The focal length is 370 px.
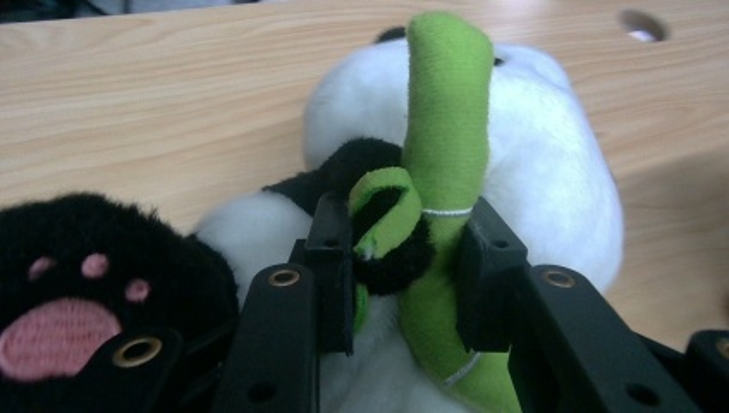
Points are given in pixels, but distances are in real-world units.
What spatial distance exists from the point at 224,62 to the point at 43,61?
0.369 feet

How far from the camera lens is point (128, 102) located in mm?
234

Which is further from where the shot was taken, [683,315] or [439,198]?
[683,315]

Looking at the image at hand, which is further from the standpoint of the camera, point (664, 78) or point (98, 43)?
point (664, 78)

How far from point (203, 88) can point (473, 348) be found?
0.239 m

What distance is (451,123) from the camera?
0.268ft

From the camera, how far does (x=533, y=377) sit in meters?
0.066

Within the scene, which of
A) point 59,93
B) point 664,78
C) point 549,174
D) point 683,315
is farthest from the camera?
point 664,78

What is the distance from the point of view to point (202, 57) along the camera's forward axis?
0.858ft

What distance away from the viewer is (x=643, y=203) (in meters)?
0.248

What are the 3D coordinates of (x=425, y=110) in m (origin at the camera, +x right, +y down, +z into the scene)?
(0.013, -0.021, 0.082)

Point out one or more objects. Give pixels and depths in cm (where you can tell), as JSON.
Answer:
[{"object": "black paw", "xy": [391, 258]}, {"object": "green bamboo stalk", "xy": [447, 110], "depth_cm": 8.1}]

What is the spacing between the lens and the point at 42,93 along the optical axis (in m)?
0.229

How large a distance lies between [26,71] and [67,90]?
31 millimetres

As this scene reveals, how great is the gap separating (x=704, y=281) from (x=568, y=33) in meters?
0.232

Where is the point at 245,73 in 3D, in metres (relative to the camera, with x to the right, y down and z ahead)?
(-0.083, -0.093, 0.259)

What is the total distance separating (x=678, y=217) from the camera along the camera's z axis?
0.806 ft

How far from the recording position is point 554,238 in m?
0.107
